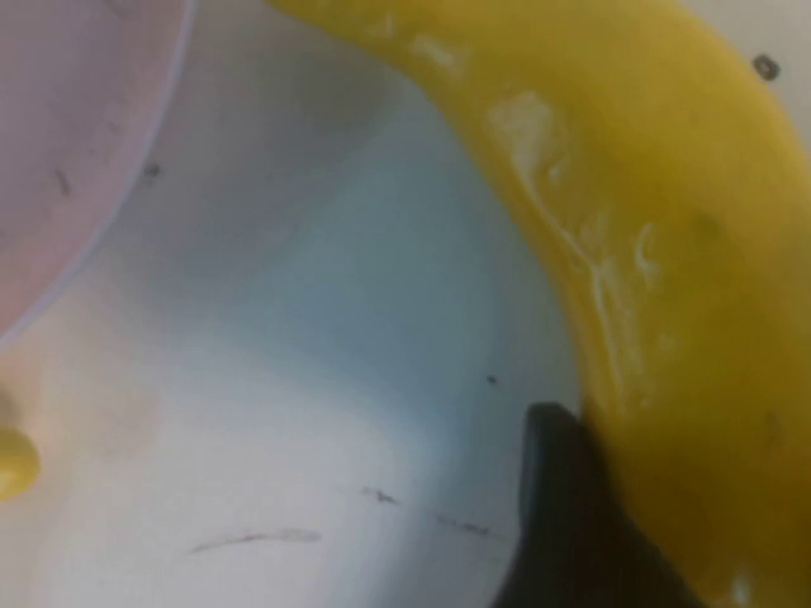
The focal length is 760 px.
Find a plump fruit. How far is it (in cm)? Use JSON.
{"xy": [20, 461], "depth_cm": 13.3}
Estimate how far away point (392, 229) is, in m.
0.124
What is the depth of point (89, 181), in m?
0.121
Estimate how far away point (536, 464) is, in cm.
9.6
